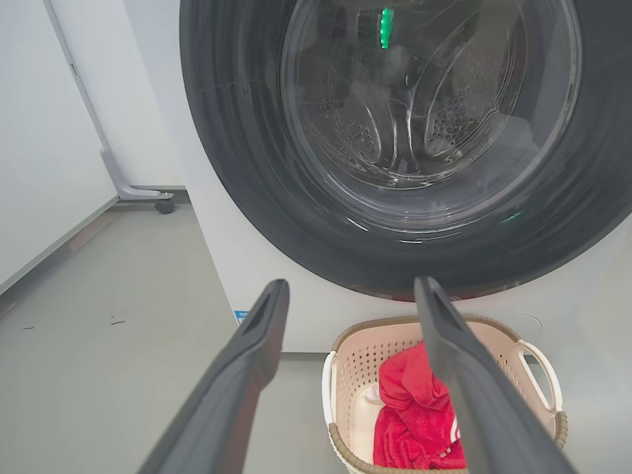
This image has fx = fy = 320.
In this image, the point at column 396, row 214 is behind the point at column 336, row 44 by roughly 5.9 centimeters.
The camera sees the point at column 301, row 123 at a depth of 40.6 centimeters.
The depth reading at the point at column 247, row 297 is 57.5 centimeters.
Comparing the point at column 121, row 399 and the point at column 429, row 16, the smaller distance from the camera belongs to the point at column 429, row 16.
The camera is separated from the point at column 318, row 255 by 45.7 centimeters.
